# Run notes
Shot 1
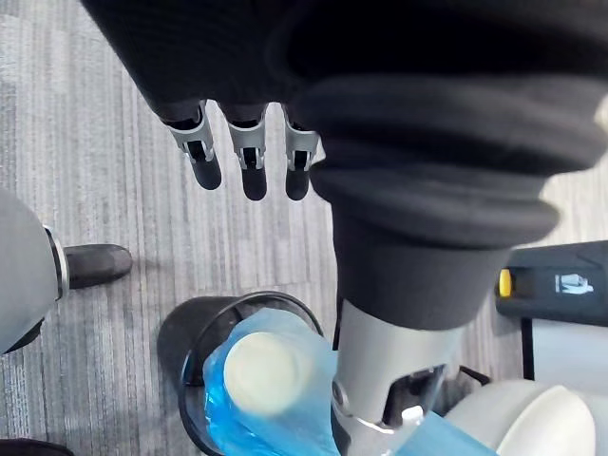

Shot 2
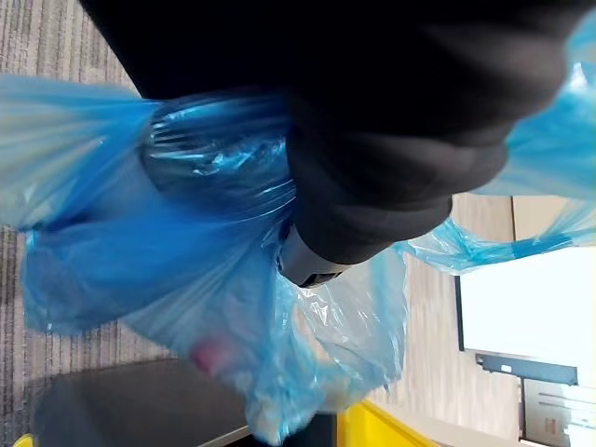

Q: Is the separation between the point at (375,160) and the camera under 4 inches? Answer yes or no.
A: yes
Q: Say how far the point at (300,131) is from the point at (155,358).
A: 26.2 inches
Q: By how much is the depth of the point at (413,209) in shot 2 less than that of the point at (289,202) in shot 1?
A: 24.1 inches
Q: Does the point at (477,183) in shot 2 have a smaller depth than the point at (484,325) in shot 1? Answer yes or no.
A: yes
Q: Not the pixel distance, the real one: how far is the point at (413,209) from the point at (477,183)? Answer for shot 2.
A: 0.6 inches
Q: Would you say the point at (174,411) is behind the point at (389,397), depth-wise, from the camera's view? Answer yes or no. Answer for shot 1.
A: yes
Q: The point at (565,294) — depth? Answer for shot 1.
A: 44.8 inches
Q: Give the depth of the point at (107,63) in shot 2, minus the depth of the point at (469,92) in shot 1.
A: 20.3 inches
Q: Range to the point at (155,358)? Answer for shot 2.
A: 23.2 inches
